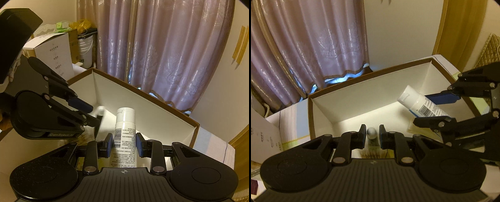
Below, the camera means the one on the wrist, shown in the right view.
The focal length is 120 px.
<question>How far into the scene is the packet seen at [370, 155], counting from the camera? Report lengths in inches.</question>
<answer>Approximately 8.1 inches.</answer>
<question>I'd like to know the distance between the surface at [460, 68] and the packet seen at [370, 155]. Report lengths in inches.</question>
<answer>Approximately 32.7 inches.</answer>
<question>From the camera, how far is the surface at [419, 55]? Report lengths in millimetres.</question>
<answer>Approximately 493 millimetres.</answer>
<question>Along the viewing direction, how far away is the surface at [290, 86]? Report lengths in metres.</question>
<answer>Approximately 1.016 metres.</answer>
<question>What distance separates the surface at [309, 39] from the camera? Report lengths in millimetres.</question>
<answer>Approximately 862 millimetres.</answer>
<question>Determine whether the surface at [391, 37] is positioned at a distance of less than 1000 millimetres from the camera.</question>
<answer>Yes.</answer>
